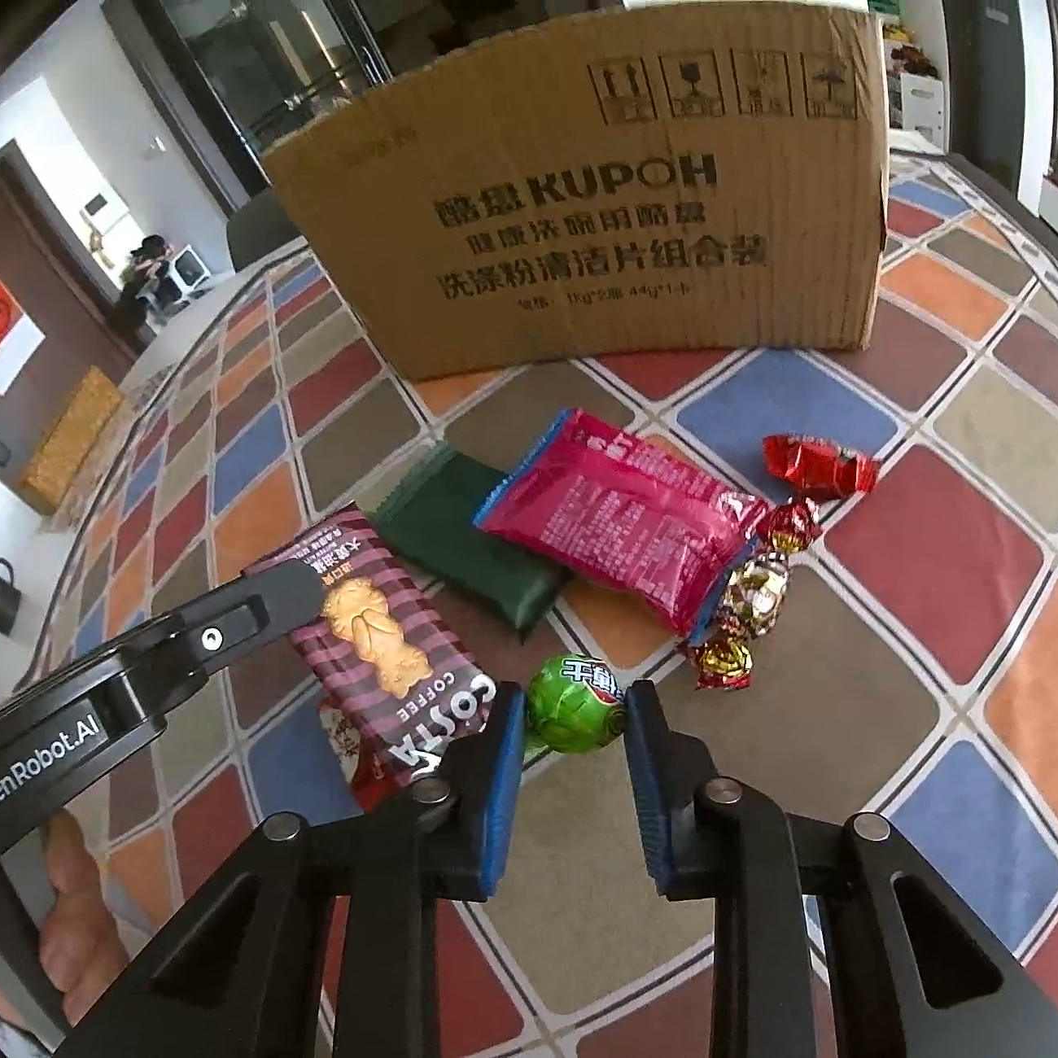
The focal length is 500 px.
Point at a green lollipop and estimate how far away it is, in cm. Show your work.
Location: (576, 705)
Endpoints: (574, 653), (574, 754)
Apparent span = 754 - 653 = 101 px
Physical span ~ 2.4 cm
Distance = focal length * physical span / apparent span = 500 * 2.4 / 101 = 11.9 cm
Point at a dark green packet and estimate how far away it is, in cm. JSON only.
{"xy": [470, 554], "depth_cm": 16.8}
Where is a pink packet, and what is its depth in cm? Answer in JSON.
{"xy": [625, 522], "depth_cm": 14.7}
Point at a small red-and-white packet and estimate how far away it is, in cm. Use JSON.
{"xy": [348, 749], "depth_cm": 13.5}
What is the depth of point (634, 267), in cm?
16.6
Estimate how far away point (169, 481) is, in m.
0.312
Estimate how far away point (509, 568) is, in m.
0.161
